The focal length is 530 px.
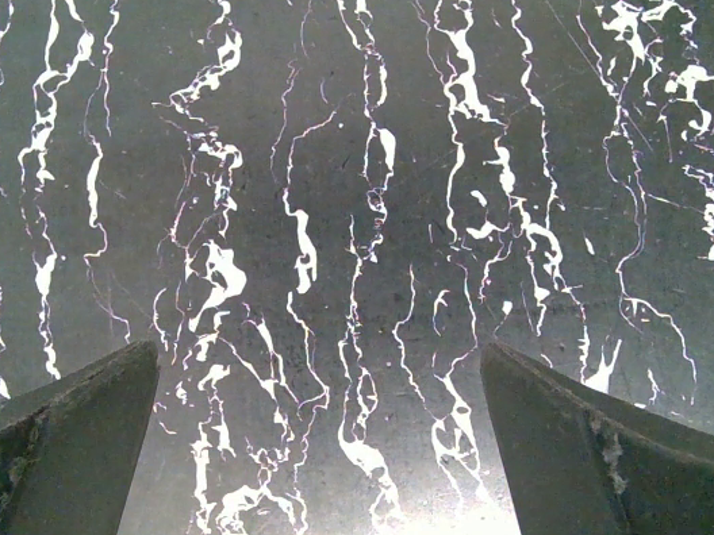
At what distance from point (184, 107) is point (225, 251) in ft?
0.34

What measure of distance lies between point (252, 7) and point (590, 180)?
0.24 m

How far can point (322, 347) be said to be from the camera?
0.32 m

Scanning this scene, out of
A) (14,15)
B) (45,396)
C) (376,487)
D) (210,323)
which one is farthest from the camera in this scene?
(14,15)

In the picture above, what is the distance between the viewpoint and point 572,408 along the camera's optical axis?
97 millimetres

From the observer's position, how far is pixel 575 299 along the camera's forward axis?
316 mm

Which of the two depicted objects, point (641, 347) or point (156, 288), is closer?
point (641, 347)

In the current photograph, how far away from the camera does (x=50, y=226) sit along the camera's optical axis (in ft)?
1.14

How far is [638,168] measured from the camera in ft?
1.06

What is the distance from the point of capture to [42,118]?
14.12 inches

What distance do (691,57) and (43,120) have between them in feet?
1.37

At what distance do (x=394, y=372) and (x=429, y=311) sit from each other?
0.138 ft

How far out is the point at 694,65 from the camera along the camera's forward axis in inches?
12.97

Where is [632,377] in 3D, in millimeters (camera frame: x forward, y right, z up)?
(307, 156, -63)

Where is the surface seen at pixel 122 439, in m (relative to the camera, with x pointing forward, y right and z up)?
(0.120, -0.055, -0.041)

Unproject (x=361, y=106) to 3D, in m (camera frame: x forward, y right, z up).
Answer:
(0.342, 0.003, 0.103)

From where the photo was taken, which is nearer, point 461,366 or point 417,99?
point 461,366

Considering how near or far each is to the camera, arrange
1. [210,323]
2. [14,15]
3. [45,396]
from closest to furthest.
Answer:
[45,396], [210,323], [14,15]

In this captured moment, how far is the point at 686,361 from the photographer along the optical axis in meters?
0.31

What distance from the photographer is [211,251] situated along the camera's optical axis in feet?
1.10

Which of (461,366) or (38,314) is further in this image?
(38,314)

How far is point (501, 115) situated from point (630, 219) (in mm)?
98

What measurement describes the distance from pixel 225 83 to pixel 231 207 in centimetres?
8.5
